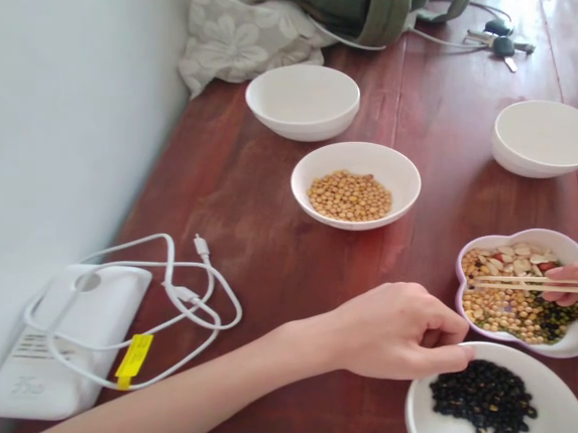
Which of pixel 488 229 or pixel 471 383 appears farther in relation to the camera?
pixel 488 229

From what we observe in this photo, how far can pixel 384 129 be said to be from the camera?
39.8 cm

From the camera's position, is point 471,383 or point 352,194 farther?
point 352,194

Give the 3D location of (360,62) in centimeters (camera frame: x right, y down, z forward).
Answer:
(10.4, -28.9, 47.6)

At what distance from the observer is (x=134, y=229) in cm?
39.3

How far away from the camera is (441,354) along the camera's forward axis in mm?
183

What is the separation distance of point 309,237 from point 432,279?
0.136 meters

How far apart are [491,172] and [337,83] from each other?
214 millimetres

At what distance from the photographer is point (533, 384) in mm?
186

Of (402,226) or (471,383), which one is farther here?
(402,226)

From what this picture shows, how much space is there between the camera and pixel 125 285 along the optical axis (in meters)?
0.321

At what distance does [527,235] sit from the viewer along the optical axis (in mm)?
259

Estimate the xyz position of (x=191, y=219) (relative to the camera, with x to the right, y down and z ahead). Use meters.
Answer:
(-0.093, 0.006, 0.378)

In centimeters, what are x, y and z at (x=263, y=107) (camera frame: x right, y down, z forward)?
(-2.0, -14.8, 37.2)

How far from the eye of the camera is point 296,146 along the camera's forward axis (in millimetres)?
407

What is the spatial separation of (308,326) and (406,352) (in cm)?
7.9

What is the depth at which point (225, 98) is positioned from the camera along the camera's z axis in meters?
0.471

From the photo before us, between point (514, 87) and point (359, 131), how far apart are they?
24.2 centimetres

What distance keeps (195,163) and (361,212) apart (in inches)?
8.22

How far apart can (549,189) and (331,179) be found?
25.1cm

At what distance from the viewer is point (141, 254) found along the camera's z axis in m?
0.366
